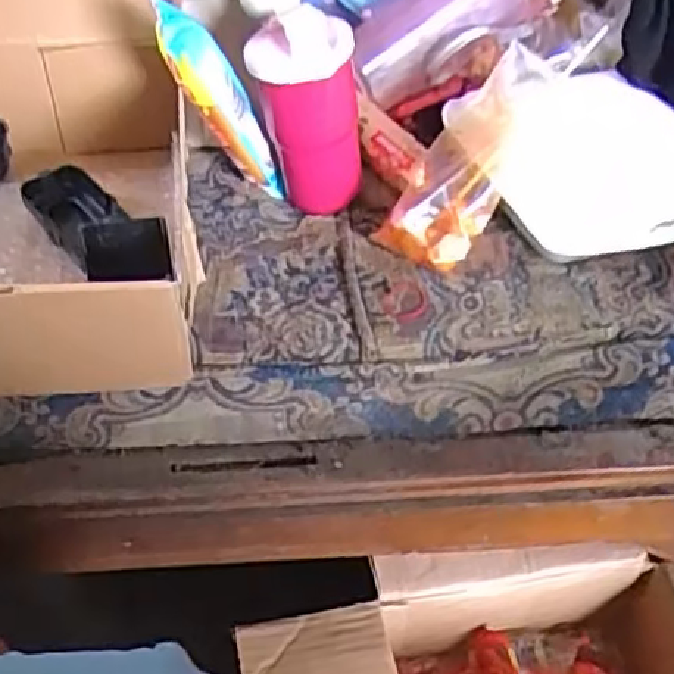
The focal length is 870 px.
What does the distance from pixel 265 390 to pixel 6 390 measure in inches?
6.53

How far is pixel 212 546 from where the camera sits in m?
0.60

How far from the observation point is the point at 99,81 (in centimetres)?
68.7

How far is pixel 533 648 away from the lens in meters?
0.76

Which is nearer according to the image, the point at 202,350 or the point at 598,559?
the point at 202,350

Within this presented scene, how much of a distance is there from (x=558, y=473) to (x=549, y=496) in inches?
1.03

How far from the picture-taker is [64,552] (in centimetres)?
58.9

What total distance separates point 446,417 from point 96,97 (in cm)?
38.4

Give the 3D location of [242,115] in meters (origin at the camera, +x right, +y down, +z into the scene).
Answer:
(-0.069, -0.161, 0.633)

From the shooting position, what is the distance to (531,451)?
1.971 ft

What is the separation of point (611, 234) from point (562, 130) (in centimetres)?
9.1

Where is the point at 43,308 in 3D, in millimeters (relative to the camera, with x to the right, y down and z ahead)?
(-165, -16, 478)

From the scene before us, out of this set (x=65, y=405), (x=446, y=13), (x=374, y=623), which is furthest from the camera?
(x=446, y=13)

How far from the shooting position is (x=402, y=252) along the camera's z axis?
65.0cm

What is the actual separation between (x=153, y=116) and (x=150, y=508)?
1.048 feet

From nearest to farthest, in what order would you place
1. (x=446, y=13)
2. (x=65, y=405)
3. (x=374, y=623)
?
(x=65, y=405) < (x=374, y=623) < (x=446, y=13)

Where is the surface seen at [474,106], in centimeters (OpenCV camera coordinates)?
(10.4, -17.5, 67.5)

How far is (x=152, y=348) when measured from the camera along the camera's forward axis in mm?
509

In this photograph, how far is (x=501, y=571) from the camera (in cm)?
71.8

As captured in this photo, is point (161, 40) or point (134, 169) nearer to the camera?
point (161, 40)

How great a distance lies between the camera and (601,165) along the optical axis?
0.67m

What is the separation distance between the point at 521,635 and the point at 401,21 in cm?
54.7

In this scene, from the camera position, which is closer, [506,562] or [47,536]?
[47,536]
